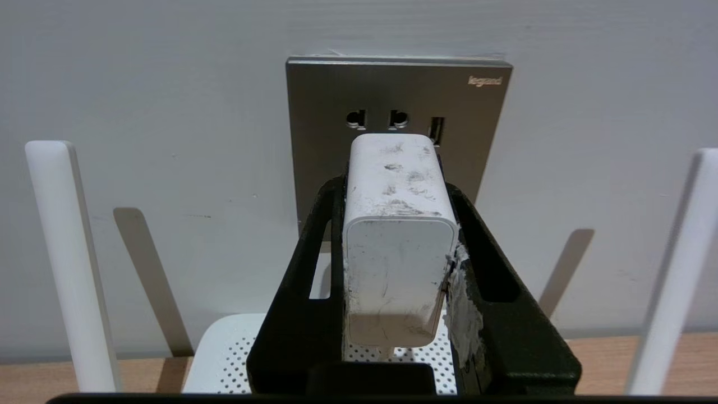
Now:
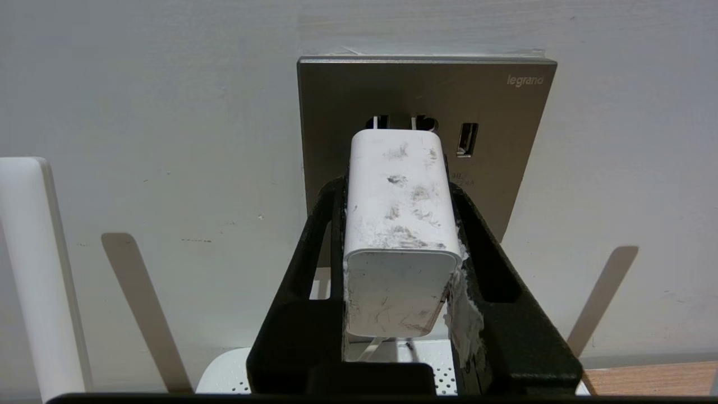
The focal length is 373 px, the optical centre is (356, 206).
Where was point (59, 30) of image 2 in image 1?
[79, 30]
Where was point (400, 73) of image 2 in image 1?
[376, 73]
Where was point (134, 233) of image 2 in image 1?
[142, 208]
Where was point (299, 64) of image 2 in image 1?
[288, 64]
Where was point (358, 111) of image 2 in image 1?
[340, 107]
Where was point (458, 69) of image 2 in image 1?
[426, 71]
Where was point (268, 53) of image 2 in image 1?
[262, 53]
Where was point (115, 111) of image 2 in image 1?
[127, 101]
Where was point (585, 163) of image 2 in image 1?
[543, 154]
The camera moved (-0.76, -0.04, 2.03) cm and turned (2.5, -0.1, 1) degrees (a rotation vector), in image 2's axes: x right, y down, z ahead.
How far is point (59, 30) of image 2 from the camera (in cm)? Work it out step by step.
Same point in image 1: (79, 30)
Lens distortion: small
With the camera's turn undone = (79, 30) rotated by (-2.5, 0.1, -1) degrees = (82, 54)
Shift in y = 54 − 30 = 24 px
Pixels from centre = 54 − 206 = -152 px
Depth = (focal length × move down − pixels from centre × move ahead) ÷ shift = (373 × (-0.04) − (-152) × 2.03) ÷ 24 = (-14.92 − (-308.56)) ÷ 24 = 293.64 ÷ 24 = 12.2 cm
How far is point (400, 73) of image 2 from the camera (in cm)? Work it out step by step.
Same point in image 1: (376, 73)
Lens distortion: small
With the camera's turn undone = (376, 73) rotated by (-2.5, 0.1, -1) degrees = (374, 91)
Shift in x = 374 − 400 = -26 px
Pixels from centre = 374 − 356 = 18 px
Depth = (focal length × move right − pixels from centre × move ahead) ÷ shift = (373 × (-0.76) − 18 × 2.03) ÷ (-26) = (-283.48 − 36.54) ÷ (-26) = -320.02 ÷ (-26) = 12.3 cm
